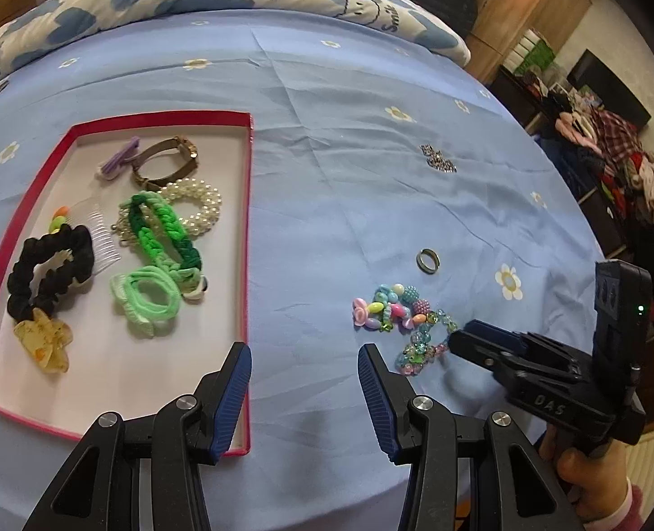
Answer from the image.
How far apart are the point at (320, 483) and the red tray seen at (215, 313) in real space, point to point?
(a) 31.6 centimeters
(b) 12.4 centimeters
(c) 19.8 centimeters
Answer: (b)
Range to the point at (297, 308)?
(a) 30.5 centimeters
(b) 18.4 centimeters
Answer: (b)
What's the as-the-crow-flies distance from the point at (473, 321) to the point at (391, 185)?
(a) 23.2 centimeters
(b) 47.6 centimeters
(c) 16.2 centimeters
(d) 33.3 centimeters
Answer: (c)
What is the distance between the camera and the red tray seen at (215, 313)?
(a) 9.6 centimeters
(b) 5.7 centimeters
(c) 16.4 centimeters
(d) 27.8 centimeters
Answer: (c)
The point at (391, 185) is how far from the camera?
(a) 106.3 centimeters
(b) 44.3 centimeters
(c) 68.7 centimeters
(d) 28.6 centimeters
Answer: (d)
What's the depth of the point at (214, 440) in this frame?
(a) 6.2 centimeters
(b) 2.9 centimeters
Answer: (a)
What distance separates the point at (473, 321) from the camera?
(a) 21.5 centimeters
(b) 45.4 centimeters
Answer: (a)
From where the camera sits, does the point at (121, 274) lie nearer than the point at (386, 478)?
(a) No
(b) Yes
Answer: (a)
